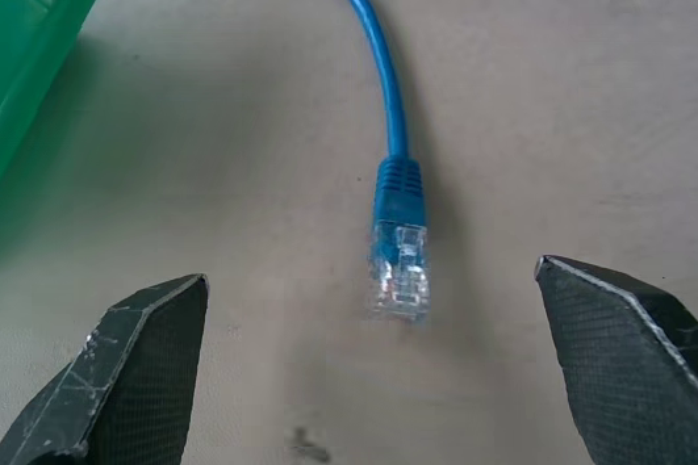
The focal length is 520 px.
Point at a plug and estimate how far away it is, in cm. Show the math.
Location: (397, 250)
Edge pixels: (373, 240), (425, 238)
Size in the image = √((425 - 373)² + (240 - 238)²) = 52 px
True size ≈ 1.2 cm
Depth = focal length × true size / size in the image = 520 × 1.2 / 52 = 12.0 cm
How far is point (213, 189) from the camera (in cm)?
13.9
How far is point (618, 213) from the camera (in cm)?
12.8
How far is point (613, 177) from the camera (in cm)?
13.3
